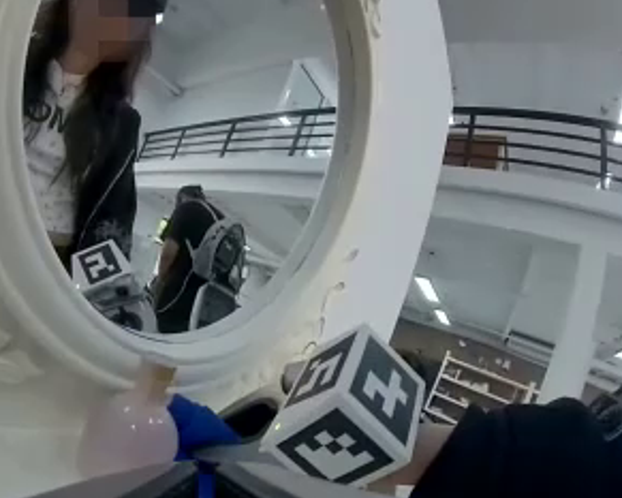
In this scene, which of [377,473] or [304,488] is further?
[377,473]

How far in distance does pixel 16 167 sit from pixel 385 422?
0.879 ft

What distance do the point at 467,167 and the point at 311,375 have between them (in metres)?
3.274

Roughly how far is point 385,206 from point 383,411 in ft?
1.829

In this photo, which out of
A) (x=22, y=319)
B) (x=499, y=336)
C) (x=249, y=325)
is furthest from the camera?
(x=499, y=336)

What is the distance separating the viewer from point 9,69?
0.129m

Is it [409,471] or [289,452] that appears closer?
[289,452]

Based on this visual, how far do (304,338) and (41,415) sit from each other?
382mm

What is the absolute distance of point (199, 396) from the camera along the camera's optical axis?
325mm

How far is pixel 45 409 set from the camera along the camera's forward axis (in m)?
0.176

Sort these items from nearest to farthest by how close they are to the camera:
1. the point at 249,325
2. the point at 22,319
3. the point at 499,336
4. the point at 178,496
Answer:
the point at 178,496 < the point at 22,319 < the point at 249,325 < the point at 499,336

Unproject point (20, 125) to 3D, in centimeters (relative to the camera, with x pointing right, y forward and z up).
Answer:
(-17.0, 14.4, 8.6)

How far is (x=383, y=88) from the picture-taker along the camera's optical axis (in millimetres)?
570

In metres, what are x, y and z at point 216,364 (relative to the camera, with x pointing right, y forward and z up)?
(-0.101, 0.330, -0.128)

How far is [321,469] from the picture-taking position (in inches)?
6.65

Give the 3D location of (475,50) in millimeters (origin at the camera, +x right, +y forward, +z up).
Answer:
(2381, 4257, 2760)

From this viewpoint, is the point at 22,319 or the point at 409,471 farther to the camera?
the point at 409,471

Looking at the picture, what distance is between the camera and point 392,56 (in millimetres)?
592

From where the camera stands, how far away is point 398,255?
87.3 cm

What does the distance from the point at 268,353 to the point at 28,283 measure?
31.2 centimetres

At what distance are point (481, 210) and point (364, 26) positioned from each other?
9.091 feet

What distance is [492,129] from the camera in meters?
3.352

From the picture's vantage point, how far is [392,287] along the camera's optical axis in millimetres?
899
